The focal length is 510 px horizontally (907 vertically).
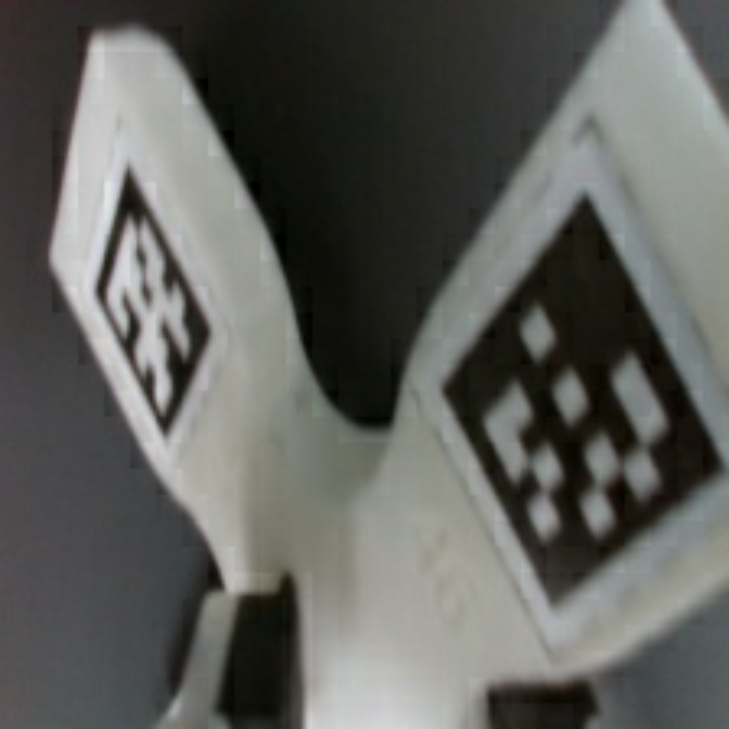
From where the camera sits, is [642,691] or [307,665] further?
[642,691]

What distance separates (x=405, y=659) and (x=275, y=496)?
2.5 cm

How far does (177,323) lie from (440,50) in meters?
0.057

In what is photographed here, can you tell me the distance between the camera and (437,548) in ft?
0.229

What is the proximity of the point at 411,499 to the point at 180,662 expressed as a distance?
84mm

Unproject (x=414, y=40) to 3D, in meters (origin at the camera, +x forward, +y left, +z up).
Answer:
(0.099, -0.009, 0.035)

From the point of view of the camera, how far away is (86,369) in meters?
0.110

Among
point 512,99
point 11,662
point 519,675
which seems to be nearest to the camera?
point 519,675

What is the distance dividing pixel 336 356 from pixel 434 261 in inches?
0.95

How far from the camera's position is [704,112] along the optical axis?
57 millimetres

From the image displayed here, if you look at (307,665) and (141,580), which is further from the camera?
(141,580)

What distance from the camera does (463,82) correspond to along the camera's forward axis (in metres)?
0.102

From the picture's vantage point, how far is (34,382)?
11.0 centimetres

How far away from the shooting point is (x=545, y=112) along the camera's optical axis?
0.104 m

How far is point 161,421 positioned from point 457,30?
6.8 cm

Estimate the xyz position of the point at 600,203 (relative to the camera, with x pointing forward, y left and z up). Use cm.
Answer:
(5.3, -2.4, 0.9)

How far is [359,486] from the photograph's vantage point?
7.7cm

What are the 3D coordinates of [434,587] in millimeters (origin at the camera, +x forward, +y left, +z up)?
(71, -9, -18)

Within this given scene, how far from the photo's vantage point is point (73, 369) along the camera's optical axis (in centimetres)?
11.0

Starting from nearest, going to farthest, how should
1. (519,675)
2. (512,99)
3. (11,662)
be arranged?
(519,675), (512,99), (11,662)

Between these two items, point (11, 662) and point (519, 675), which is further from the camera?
point (11, 662)

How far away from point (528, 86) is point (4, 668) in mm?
143

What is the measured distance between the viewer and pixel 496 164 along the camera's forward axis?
10.5cm
